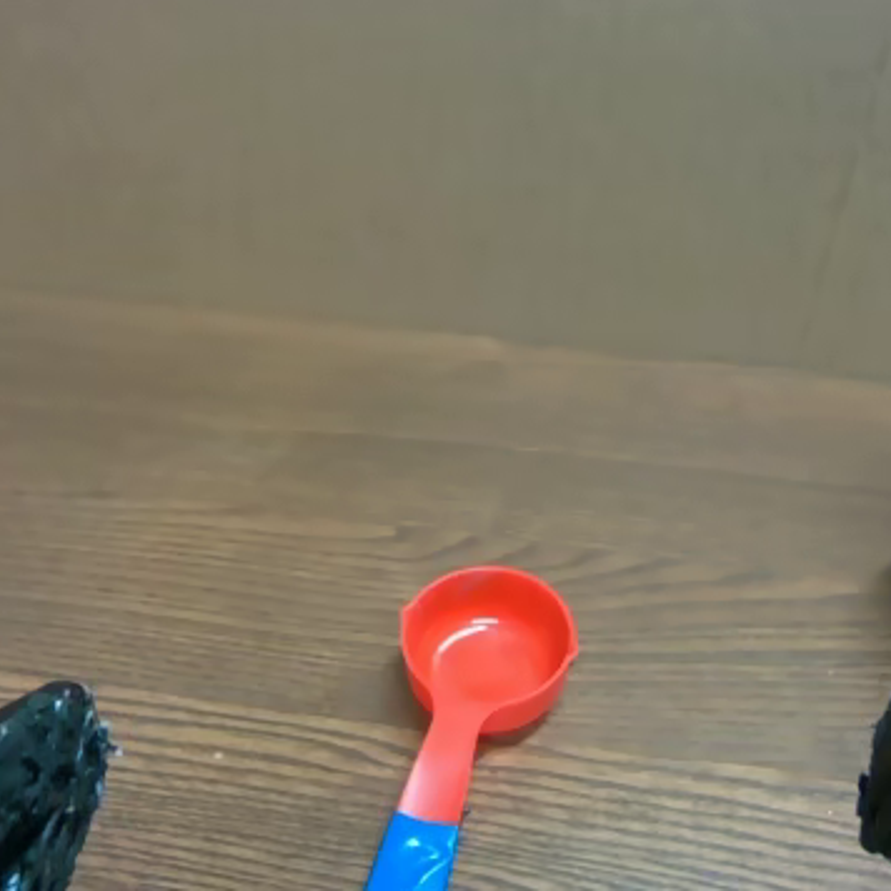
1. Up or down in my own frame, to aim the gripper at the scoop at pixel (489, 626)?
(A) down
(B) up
(A) down
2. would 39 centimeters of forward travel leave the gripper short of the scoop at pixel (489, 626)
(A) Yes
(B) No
(B) No
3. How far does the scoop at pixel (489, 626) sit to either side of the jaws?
Left by 0.4 centimeters.
